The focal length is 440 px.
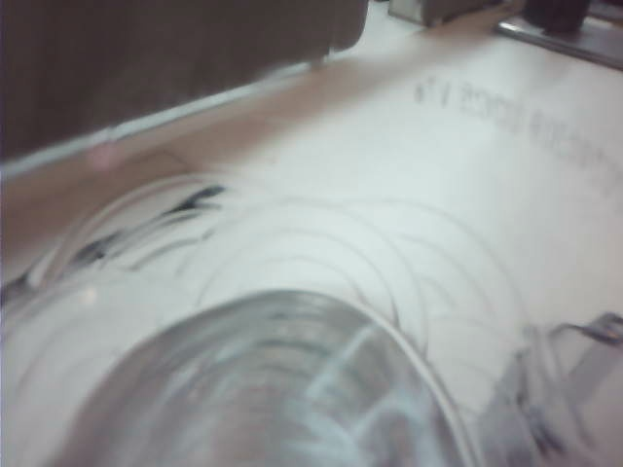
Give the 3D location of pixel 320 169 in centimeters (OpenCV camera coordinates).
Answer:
(0.1, -6.9, 47.1)

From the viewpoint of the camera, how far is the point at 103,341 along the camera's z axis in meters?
0.287

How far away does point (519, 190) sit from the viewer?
1.574 ft

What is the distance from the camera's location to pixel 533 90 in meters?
0.707

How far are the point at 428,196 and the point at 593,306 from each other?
0.175 m

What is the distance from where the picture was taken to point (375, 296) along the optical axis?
1.122ft

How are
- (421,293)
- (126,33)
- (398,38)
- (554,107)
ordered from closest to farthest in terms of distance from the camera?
(421,293) < (126,33) < (554,107) < (398,38)

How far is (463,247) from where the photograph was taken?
396 millimetres

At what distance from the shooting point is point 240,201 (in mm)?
414

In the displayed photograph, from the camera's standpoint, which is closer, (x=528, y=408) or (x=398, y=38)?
(x=528, y=408)

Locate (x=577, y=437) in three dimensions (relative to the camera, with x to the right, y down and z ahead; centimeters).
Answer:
(15.9, 12.5, 27.3)

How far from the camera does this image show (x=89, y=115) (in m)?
0.429

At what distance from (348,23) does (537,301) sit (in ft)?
1.674

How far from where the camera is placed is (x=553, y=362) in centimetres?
31.0

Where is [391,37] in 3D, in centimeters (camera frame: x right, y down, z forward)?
(13.7, -37.6, 84.5)

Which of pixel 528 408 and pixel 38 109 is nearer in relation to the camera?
pixel 528 408

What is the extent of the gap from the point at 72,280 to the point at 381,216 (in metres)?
0.262

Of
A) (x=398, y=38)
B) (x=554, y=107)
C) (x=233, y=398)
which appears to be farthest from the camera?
(x=398, y=38)

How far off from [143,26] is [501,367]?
425 mm

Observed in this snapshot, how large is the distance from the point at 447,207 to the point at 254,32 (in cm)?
31.2

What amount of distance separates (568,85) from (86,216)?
75.7 cm

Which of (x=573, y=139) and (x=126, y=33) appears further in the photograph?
(x=573, y=139)

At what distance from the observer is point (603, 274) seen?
1.261ft
